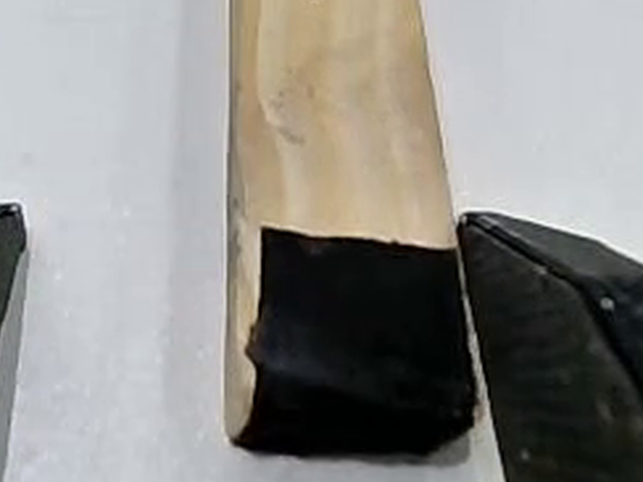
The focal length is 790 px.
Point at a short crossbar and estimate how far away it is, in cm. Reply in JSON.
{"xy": [325, 51], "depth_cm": 10.8}
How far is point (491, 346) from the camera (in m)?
0.092
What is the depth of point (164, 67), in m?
0.119
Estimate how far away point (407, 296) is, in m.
0.092
